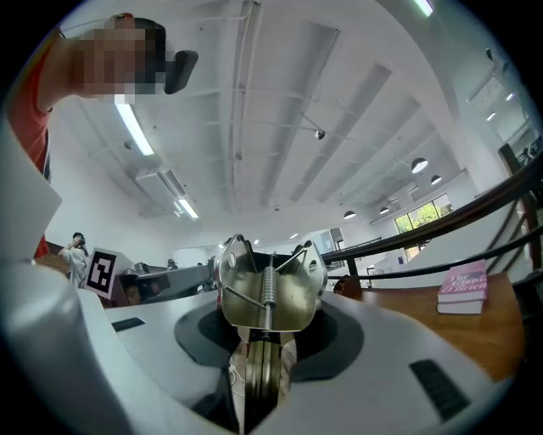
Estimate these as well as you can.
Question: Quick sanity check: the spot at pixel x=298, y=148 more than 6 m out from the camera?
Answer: No

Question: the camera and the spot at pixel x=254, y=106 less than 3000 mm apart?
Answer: Yes

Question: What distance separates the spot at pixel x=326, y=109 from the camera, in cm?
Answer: 215 cm

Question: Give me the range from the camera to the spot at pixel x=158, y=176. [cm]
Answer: 183 cm

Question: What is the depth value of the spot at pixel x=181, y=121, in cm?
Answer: 165 cm

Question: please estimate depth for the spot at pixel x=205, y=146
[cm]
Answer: 228 cm

